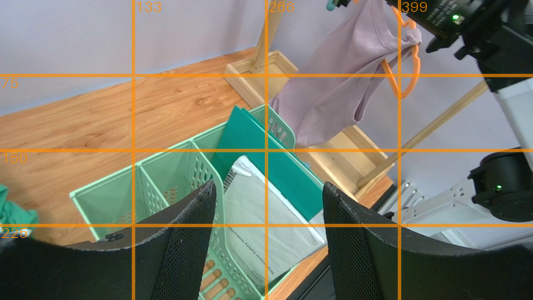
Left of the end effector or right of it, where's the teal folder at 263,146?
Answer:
left
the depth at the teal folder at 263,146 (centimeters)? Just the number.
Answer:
40.9
